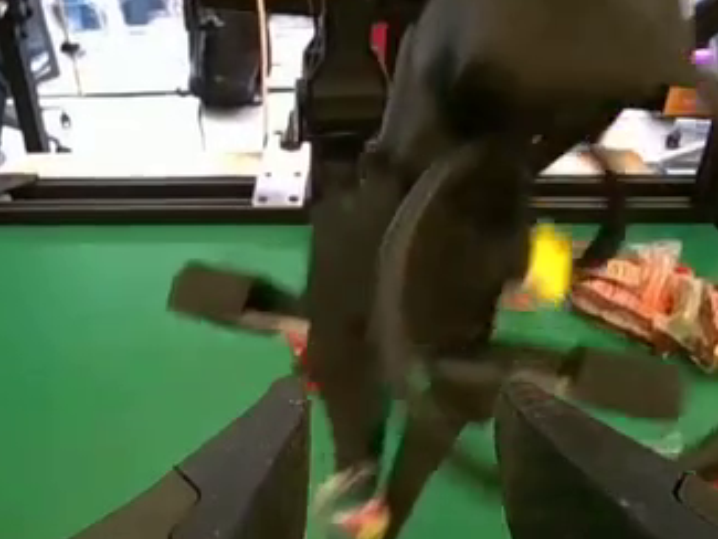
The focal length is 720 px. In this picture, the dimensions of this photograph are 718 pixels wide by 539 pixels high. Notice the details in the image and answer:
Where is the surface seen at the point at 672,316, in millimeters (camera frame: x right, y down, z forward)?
(229, 35, 538)

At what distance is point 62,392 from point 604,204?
50.9 cm

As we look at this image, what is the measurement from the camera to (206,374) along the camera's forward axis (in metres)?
0.51

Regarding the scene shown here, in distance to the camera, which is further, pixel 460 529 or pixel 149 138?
pixel 149 138

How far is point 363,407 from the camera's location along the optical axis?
0.869 ft

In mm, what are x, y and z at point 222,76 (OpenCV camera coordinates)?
(-576, -806, 2981)

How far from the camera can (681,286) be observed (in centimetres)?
55.7

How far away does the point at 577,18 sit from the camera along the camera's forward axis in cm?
19.0

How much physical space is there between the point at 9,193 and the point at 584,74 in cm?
66.7

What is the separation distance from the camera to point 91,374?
1.654 feet

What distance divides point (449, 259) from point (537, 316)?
385 mm

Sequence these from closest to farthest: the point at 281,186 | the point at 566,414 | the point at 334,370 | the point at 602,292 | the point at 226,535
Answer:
the point at 226,535, the point at 566,414, the point at 334,370, the point at 602,292, the point at 281,186

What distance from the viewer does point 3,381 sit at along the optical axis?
497 millimetres

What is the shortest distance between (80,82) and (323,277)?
338.3 cm

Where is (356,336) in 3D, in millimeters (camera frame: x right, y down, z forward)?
(-1, 25, 261)

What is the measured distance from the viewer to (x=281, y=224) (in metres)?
0.69

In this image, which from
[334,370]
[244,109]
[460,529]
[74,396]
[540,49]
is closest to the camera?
[540,49]

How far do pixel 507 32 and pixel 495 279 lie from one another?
0.07 m

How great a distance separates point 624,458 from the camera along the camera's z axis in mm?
78

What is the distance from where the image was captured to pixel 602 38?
19.0 cm

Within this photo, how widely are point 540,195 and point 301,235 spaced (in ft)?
0.78

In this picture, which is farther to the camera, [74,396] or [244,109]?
[244,109]

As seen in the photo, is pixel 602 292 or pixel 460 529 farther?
pixel 602 292
